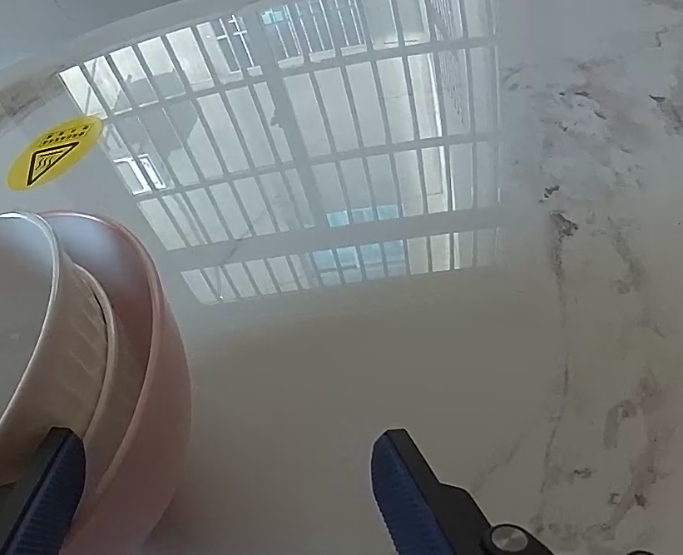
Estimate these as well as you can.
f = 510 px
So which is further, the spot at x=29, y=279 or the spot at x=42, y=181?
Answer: spot at x=42, y=181
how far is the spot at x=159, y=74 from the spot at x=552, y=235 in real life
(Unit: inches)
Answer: 15
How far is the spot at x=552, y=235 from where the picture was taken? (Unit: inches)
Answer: 9
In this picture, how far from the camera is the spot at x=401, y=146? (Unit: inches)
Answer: 11
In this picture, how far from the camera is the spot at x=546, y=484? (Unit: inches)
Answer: 6
